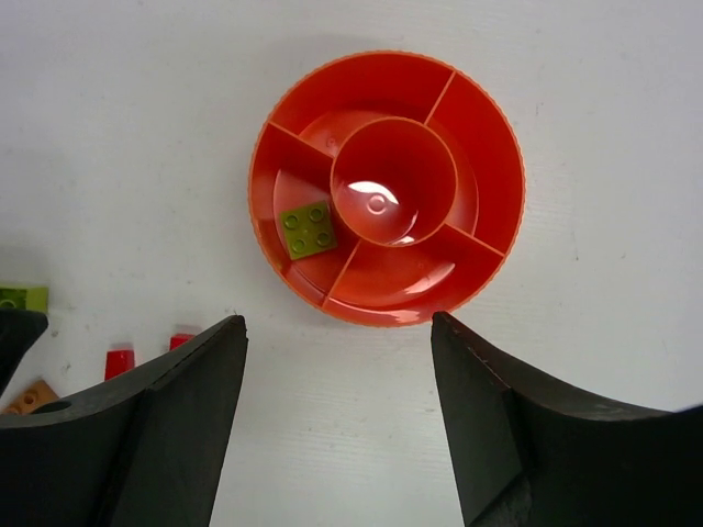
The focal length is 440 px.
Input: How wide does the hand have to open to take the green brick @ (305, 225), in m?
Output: about 0.030 m
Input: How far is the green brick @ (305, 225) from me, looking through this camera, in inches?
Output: about 10.9 in
